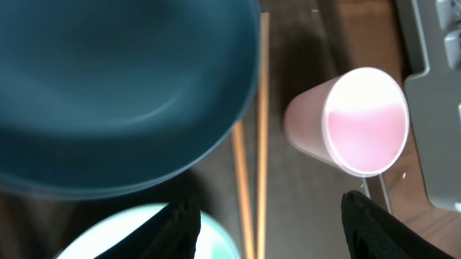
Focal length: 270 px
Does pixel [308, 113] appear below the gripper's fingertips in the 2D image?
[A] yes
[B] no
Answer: B
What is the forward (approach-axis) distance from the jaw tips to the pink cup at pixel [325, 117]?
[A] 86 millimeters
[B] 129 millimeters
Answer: A
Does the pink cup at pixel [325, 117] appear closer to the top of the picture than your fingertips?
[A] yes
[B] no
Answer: A
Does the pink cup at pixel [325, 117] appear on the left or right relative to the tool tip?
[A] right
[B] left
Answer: A
